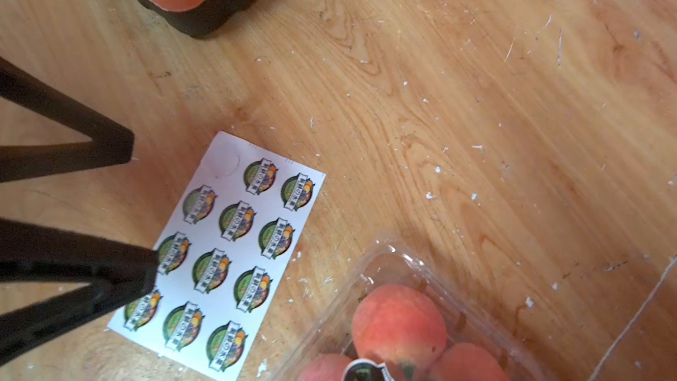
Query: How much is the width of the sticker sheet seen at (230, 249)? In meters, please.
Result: Approximately 0.076 m.
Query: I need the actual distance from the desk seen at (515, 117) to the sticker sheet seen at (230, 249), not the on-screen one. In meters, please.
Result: Approximately 0.201 m.
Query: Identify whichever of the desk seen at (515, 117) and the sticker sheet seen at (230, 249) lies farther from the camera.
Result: The desk is more distant.
